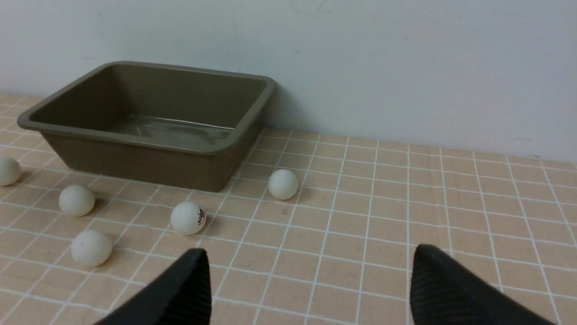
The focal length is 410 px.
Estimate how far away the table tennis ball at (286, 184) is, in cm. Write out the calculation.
Actual size ~ 3.9 cm
Opposite edges: (267, 184), (298, 184)
Apparent size = 298 - 267 = 31 px
Distance = focal length * actual size / apparent size = 410 * 3.9 / 31 = 51.6 cm
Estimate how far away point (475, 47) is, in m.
0.548
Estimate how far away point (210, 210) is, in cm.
52.7
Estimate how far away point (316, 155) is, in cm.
62.6
